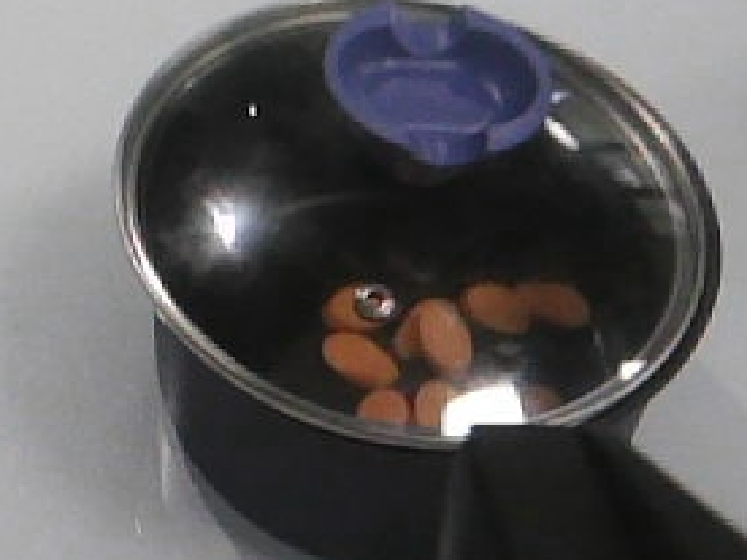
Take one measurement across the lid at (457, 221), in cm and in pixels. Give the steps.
Physical span ≈ 17.5 cm
Opposite edges: (123, 221), (713, 221)
Span in pixels = 713 - 123 = 590 px
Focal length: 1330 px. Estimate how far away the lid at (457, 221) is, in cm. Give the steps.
Distance from the camera = focal length × physical span / span in pixels = 1330 × 17.5 / 590 = 39.4 cm
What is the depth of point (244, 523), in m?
0.427
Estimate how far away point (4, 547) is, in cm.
42.1
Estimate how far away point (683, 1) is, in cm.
59.1
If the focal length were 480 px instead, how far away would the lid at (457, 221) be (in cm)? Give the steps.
Distance from the camera = focal length × physical span / span in pixels = 480 × 17.5 / 590 = 14.2 cm
